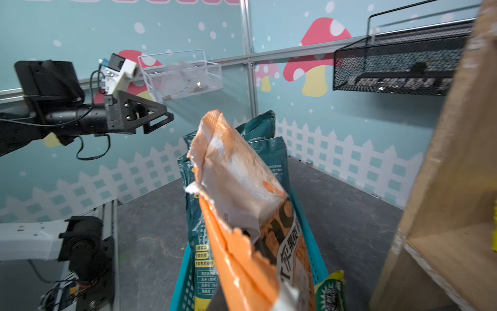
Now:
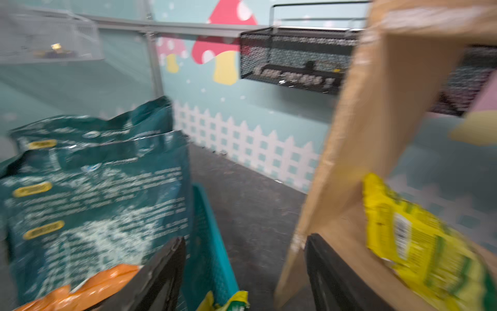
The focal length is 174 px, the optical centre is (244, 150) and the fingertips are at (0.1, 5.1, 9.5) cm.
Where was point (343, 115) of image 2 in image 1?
[450, 114]
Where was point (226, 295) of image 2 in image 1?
[318, 280]
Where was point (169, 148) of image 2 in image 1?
[272, 150]
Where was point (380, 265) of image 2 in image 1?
out of view
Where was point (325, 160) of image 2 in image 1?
[431, 158]
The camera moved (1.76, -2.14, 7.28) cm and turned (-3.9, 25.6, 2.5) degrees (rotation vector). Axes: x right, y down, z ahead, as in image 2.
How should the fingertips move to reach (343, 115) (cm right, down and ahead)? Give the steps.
Match in image 1: (450, 114)
Lens distortion: small, but non-square pixels can throw off triangulation
Estimated depth ~ 13.8 cm
Right of the camera ~ 7.8 cm
Down from the camera ~ -2.6 cm
Offset = (right, down, depth) - fingertips = (7.8, -2.6, 13.8) - (0.1, 5.1, 9.5) = (7.7, -7.7, 4.3) cm
Would the fingertips close on that exact spot? no
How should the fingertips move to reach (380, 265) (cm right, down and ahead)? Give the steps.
Match in image 1: out of view, so can't triangulate
Estimated depth ~ 19.3 cm
Right of the camera ~ 15.1 cm
Down from the camera ~ 11.9 cm
Offset = (right, down, depth) - fingertips = (15.1, 11.9, 19.3) - (0.1, 5.1, 9.5) = (15.0, 6.8, 9.8) cm
Would the fingertips close on that exact spot? no
